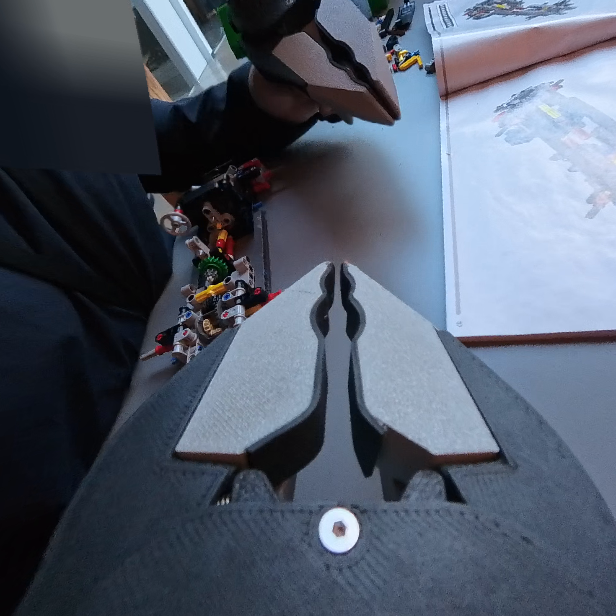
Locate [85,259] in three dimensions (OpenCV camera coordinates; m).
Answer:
(-0.165, -0.037, 0.271)

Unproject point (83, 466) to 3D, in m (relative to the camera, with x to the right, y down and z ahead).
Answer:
(-0.142, 0.102, 0.234)

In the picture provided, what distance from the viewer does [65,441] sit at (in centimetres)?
22.6

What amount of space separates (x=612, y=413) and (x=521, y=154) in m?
0.17

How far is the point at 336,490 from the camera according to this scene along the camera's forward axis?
0.520 feet

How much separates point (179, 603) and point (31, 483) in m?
0.22

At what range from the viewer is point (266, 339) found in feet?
0.31

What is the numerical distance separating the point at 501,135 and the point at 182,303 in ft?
0.95

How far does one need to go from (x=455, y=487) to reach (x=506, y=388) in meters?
0.03

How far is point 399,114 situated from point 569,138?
0.11 m

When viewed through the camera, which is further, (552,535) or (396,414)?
(396,414)

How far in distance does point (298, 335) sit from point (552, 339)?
0.423 ft

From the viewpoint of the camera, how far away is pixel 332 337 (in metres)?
0.21

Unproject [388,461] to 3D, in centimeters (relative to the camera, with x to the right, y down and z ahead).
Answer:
(1.7, 3.2, 7.0)

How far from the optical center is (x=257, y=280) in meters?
0.27

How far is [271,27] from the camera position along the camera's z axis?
234mm

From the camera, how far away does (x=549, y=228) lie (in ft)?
0.58

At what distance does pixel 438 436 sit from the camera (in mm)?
66

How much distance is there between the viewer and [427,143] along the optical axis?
27.6cm
